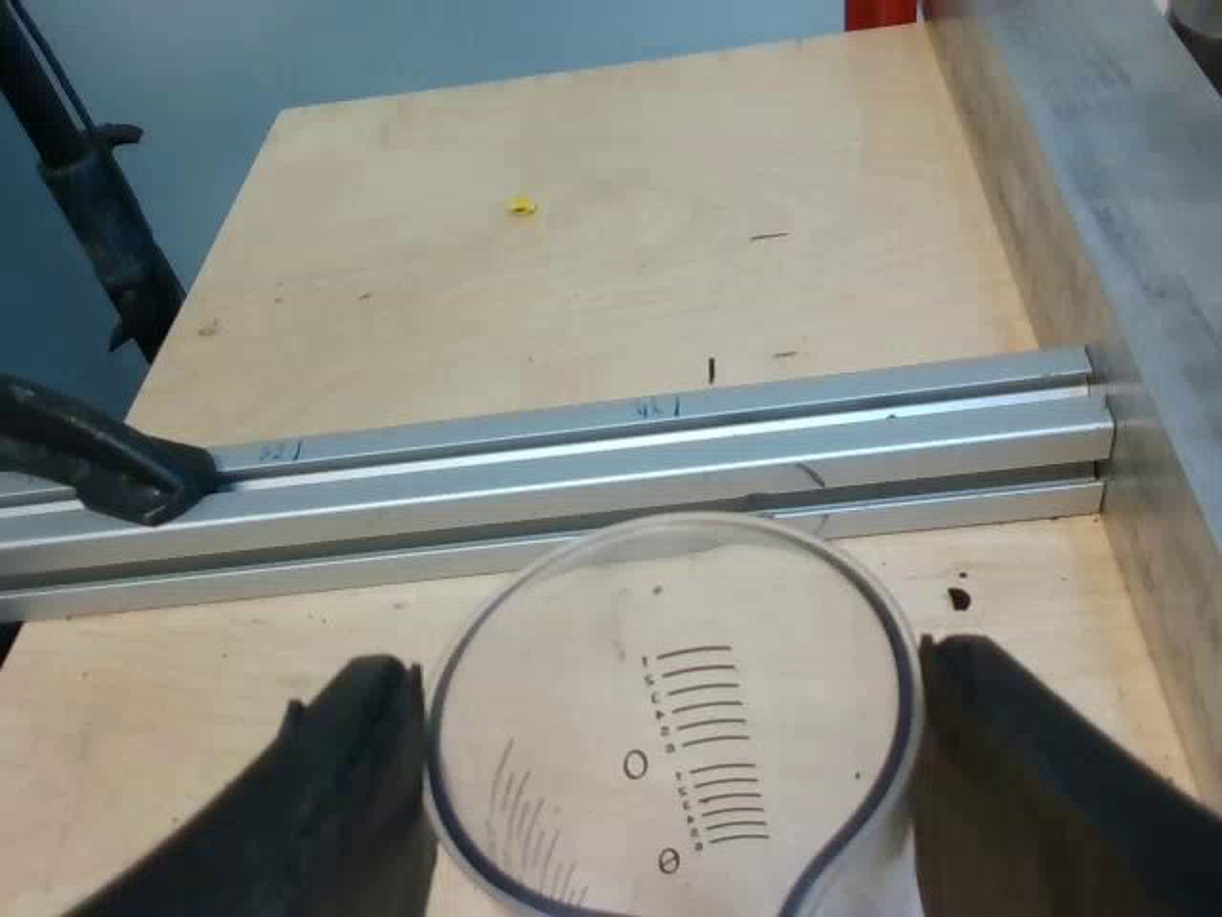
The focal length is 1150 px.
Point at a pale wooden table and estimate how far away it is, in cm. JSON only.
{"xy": [573, 249], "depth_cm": 39.7}
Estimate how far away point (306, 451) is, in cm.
29.9
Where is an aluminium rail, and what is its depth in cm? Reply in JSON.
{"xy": [629, 459], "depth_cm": 28.0}
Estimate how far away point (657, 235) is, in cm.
39.5
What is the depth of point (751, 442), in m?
0.278
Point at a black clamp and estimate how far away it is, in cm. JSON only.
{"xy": [105, 459], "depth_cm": 28.7}
